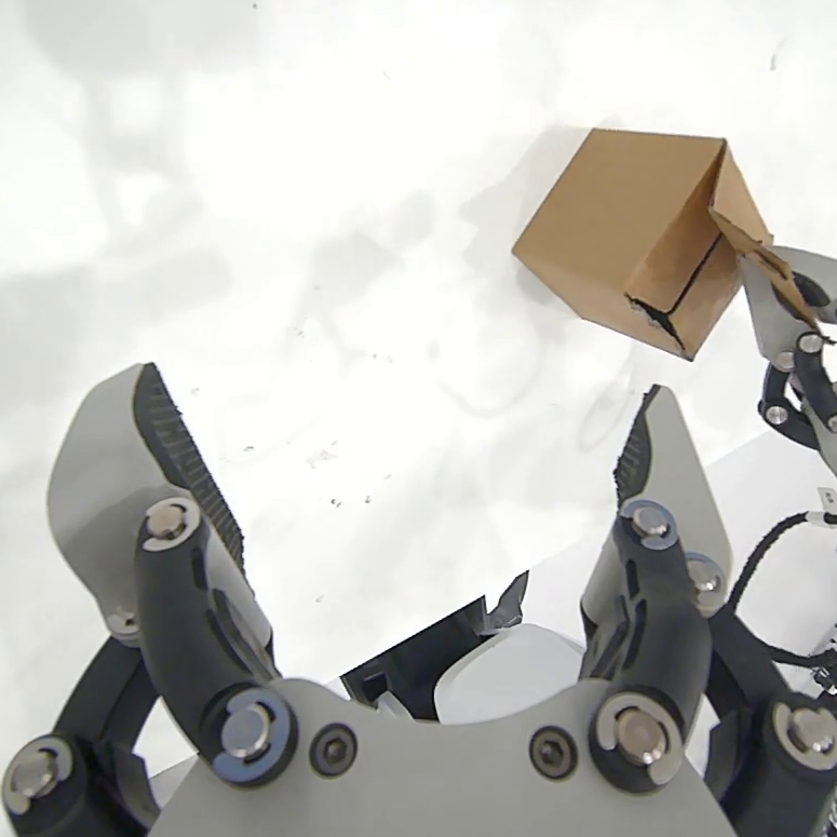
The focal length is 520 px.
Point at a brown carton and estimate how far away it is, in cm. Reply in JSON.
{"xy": [624, 242], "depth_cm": 23.6}
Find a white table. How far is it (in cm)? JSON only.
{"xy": [201, 79], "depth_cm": 18.3}
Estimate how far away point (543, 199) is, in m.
0.282
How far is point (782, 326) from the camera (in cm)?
21.5
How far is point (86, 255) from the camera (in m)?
0.189
